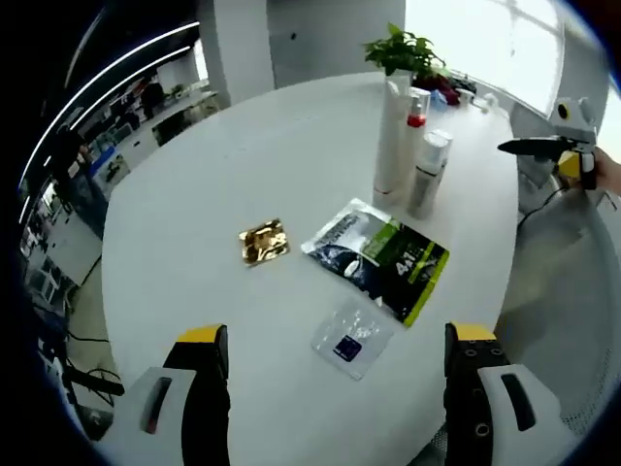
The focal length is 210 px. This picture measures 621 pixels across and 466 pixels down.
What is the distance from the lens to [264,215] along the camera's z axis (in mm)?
300

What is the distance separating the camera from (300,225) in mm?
282

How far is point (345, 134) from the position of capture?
45.0cm

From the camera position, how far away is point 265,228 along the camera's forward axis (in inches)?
11.14

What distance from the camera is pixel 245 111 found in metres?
0.672

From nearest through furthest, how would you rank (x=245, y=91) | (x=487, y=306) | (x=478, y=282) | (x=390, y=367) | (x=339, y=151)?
(x=390, y=367) < (x=487, y=306) < (x=478, y=282) < (x=339, y=151) < (x=245, y=91)

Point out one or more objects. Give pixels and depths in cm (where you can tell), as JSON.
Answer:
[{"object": "tall white tube", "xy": [391, 136], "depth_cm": 19.8}, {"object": "gold foil packet", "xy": [264, 241], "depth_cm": 26.9}, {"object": "small clear packet", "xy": [351, 336]}, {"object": "shorter white bottle", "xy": [429, 172], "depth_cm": 21.4}, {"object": "white table", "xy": [194, 194], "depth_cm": 35.2}, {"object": "red collar", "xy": [416, 122], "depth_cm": 21.5}]

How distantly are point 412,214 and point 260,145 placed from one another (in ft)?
1.269

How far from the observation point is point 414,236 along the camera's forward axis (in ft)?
0.846

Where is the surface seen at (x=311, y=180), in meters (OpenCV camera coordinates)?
(-0.031, -0.102, 0.342)

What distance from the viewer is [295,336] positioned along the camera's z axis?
19.5 centimetres

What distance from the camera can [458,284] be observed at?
0.215m

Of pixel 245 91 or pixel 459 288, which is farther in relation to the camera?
pixel 245 91

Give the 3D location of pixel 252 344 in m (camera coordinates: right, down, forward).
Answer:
(-0.083, 0.112, 0.189)

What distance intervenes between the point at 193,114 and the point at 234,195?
3066 mm

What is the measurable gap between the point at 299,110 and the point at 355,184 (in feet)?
1.521

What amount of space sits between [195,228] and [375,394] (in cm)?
34.9

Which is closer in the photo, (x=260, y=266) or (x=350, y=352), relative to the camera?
(x=350, y=352)
